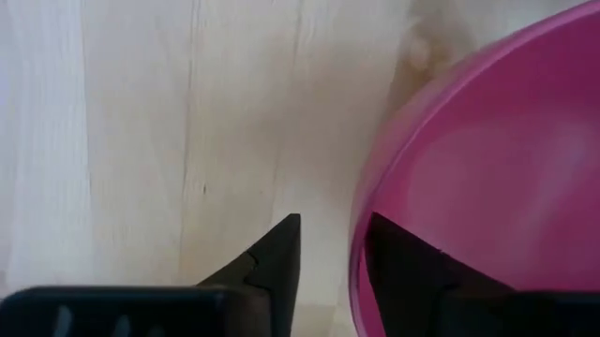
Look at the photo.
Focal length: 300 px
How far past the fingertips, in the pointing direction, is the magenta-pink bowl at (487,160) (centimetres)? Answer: 4
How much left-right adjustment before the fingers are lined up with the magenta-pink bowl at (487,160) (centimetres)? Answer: right by 8
